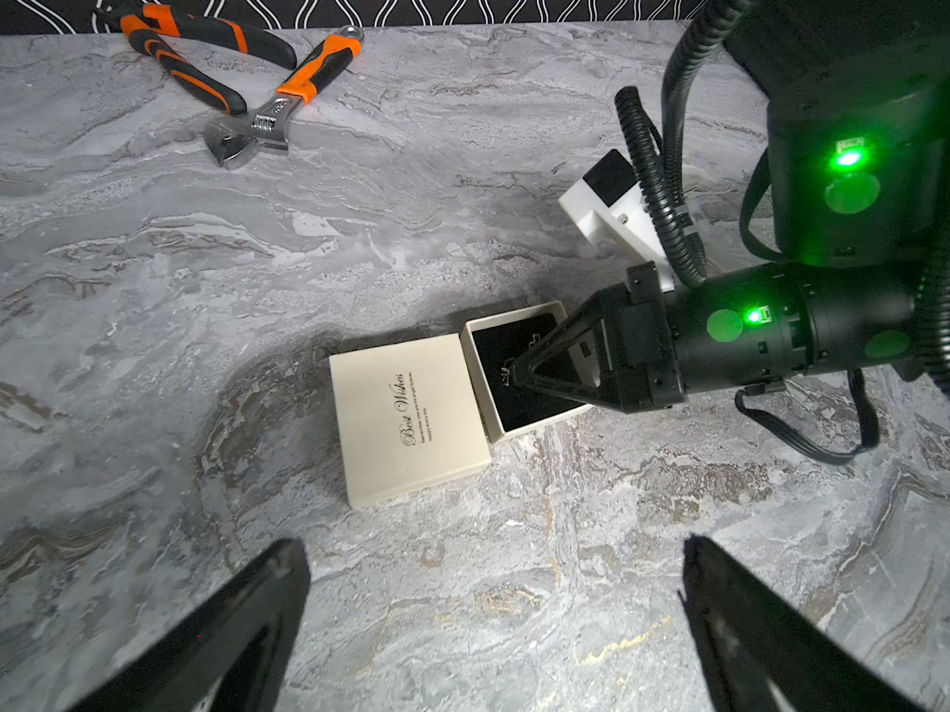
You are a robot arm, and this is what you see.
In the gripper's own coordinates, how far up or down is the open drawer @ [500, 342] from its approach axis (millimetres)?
down: 41 millimetres
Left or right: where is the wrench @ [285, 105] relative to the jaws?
left
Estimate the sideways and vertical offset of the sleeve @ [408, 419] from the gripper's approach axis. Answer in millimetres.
left: 50 millimetres / down: 54 millimetres
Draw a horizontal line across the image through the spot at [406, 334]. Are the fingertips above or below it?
below
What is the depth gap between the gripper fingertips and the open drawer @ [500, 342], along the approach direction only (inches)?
7.3 inches
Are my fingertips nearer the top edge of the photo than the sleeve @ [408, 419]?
no
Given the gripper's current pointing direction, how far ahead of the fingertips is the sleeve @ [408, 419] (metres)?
0.121 metres
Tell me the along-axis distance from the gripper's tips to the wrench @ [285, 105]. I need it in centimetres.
32.5 centimetres
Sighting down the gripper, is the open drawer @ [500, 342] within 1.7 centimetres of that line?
no
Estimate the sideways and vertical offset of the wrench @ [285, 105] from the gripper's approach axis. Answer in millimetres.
left: 179 millimetres / up: 100 millimetres
